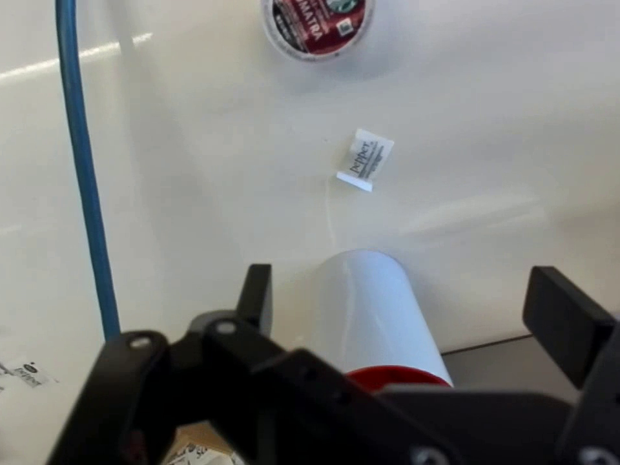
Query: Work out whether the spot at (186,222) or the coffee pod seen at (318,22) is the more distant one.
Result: the spot at (186,222)
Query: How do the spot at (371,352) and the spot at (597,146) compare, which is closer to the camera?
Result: the spot at (371,352)
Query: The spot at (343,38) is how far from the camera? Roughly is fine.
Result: 0.21 m
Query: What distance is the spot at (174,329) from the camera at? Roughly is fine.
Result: 0.38 m
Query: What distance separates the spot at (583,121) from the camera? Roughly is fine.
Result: 0.29 m
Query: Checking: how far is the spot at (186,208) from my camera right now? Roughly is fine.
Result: 0.32 m
